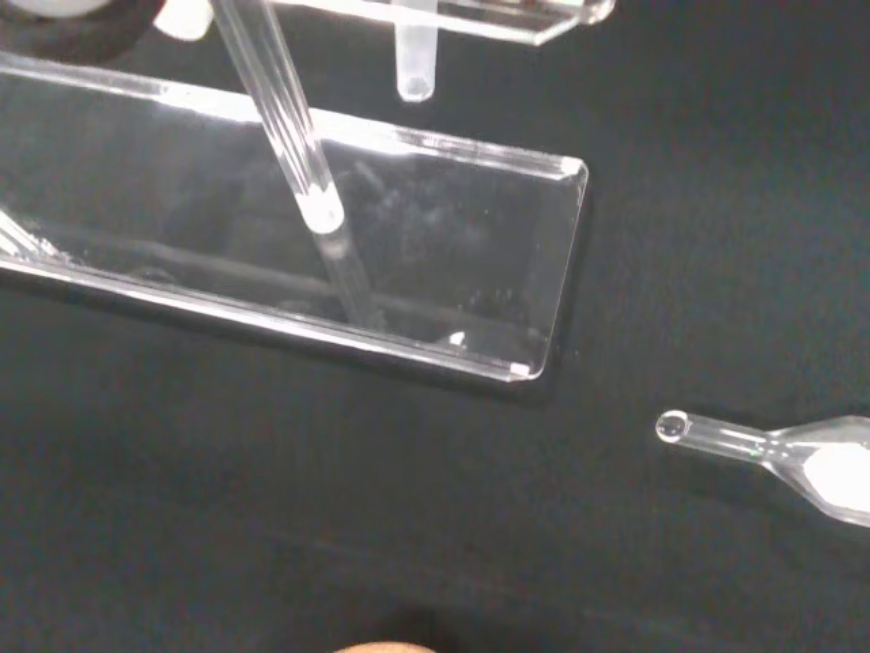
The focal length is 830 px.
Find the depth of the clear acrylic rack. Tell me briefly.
Roughly 13.6 inches.
